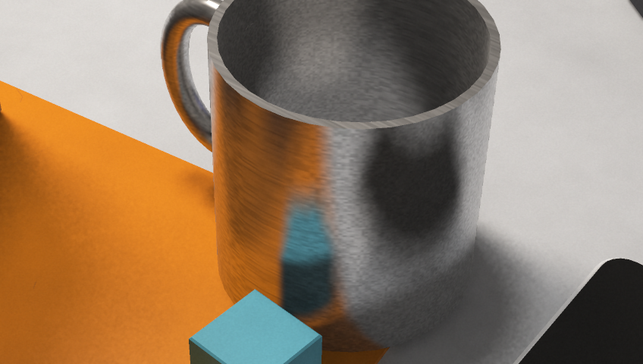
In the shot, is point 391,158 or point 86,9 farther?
point 86,9

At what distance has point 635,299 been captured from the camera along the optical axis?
1.473 feet

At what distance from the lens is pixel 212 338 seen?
15.85 inches

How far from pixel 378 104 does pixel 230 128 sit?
0.091 meters

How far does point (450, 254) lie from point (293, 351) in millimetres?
63

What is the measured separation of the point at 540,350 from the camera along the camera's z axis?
1.414 ft

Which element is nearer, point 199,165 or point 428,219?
point 428,219

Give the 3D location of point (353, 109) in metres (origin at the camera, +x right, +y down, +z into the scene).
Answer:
(0.012, -0.026, 0.480)

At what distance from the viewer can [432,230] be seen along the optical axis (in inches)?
16.19

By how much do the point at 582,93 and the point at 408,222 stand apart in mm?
171

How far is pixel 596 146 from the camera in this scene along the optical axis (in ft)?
1.709

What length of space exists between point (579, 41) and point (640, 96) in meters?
0.043

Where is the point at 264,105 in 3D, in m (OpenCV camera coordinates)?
(-0.016, -0.022, 0.381)

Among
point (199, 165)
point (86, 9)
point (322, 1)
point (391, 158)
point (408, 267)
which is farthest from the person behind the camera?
point (86, 9)

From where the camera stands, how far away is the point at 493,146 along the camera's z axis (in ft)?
1.705

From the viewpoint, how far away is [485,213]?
19.34 inches

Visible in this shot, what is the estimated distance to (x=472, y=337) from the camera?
1.463 feet
